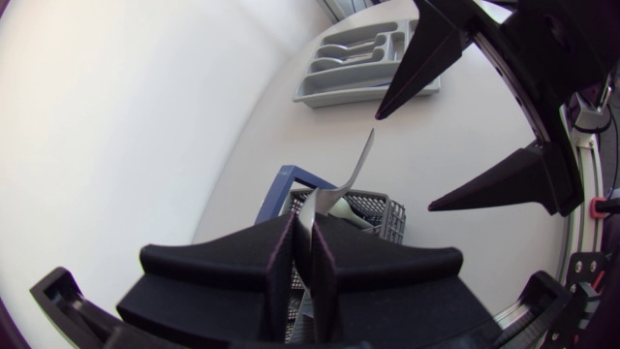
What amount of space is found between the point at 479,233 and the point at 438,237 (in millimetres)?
65

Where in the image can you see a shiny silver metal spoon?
[360,159]

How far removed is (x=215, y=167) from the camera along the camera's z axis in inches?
27.92

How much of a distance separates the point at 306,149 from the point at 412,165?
0.25 meters

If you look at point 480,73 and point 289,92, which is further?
point 289,92

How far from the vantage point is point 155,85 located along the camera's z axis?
534mm

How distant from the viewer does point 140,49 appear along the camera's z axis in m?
0.47

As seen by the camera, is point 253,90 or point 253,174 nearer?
point 253,174

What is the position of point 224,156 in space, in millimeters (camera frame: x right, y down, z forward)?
(-266, -6, 731)

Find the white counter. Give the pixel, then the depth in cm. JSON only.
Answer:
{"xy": [437, 145], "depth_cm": 32.4}

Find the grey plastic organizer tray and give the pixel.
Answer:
(358, 63)

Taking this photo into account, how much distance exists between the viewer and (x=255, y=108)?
793 millimetres

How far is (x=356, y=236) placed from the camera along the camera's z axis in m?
0.06

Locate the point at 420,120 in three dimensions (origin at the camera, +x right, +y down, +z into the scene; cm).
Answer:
(22.6, -7.1, 36.6)

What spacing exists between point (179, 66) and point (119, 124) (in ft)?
0.86

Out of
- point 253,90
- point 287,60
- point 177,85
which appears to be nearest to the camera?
point 177,85

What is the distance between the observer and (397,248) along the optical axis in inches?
1.85

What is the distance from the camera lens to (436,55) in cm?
9.2

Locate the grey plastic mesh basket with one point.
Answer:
(381, 209)

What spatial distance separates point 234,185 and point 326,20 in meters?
1.04

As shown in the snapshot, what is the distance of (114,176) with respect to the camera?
46.3cm
